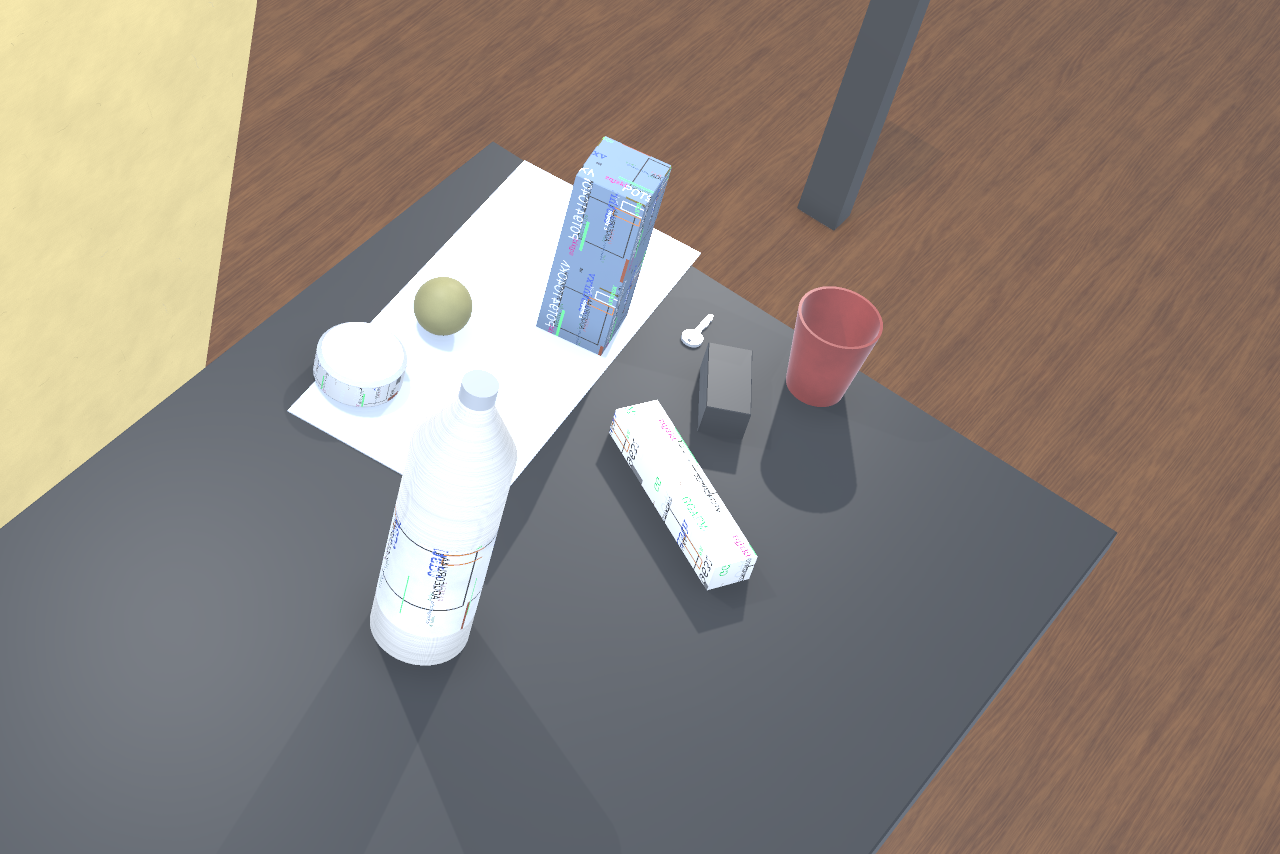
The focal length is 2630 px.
- How far does the camera sit from the spot at (869, 755)?
(1) 2.31 m
(2) 9.52 m
(3) 3.71 m
(4) 5.94 m
- 1
- Give me the range from the camera to the ball at pixel (442, 306).
(1) 3.86 m
(2) 2.50 m
- 2
- distance from camera to the box at pixel (682, 495)?
(1) 0.27 m
(2) 1.17 m
(3) 0.56 m
(4) 2.43 m
- 4
- Estimate the camera's range to the key at pixel (696, 335).
(1) 1.20 m
(2) 2.62 m
- 2
- I'm trying to figure out if the spot at (621, 201) or the spot at (144, 367) is closer to the camera. Which?
(1) the spot at (144, 367)
(2) the spot at (621, 201)
- 2
- Report the depth value at the spot at (689, 452).
(1) 6.81 m
(2) 4.10 m
(3) 2.47 m
(4) 1.48 m
- 3
- Give an estimate of the distance between the ball at pixel (442, 306) and the key at pixel (696, 335).
(1) 0.49 m
(2) 0.27 m
(3) 0.87 m
- 2
